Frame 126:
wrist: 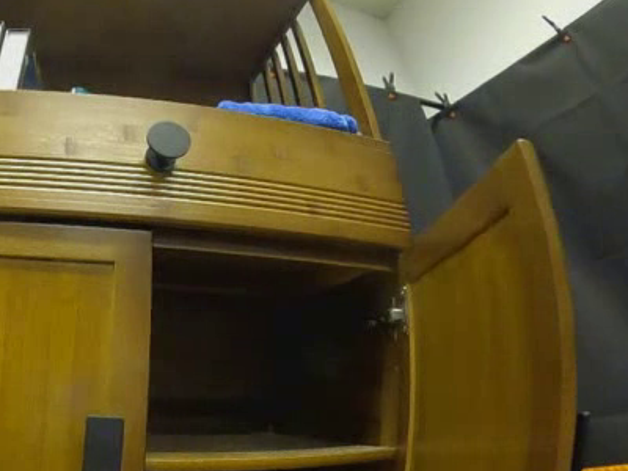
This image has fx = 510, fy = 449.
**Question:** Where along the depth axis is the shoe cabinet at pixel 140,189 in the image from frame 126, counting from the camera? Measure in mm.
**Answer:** 435 millimeters

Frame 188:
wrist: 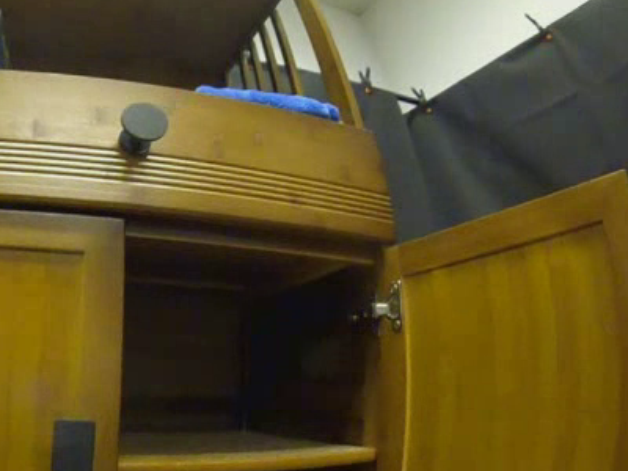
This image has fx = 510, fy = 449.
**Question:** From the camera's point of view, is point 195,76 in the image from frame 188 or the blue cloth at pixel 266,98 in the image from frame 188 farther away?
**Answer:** point 195,76 in the image from frame 188

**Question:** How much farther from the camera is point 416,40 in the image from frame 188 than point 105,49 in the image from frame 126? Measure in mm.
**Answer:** 1015 millimeters

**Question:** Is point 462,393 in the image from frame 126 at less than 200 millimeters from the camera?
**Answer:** no

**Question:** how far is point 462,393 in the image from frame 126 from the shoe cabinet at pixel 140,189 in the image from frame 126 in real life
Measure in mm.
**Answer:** 359 millimeters

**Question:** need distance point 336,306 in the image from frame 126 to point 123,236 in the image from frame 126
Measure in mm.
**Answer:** 332 millimeters

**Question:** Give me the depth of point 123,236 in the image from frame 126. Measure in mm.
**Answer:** 418 millimeters

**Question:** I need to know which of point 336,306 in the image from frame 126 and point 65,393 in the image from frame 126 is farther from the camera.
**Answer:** point 336,306 in the image from frame 126

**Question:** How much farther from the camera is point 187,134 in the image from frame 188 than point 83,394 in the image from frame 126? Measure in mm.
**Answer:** 101 millimeters

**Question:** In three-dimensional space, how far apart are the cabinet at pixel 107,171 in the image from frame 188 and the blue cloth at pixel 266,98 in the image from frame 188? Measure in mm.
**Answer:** 229 millimeters

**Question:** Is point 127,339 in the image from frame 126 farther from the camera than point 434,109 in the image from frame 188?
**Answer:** no

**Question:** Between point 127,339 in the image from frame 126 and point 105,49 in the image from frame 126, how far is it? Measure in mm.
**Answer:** 740 millimeters

